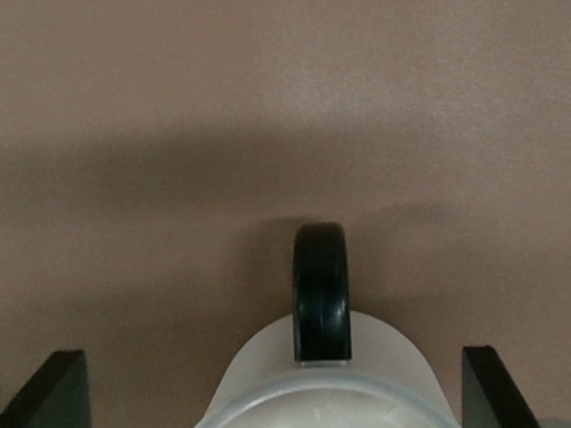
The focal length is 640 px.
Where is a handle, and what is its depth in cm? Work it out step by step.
Position in the image: (320, 297)
Opposite edges: (293, 294), (347, 291)
Apparent span = √((347 - 293)² + (294 - 291)²) = 54 px
Physical span ≈ 1.6 cm
Depth = focal length × physical span / apparent span = 640 × 1.6 / 54 = 19.0 cm
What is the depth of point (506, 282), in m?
0.248
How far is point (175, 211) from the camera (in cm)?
25.1
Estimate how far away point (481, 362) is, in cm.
13.7
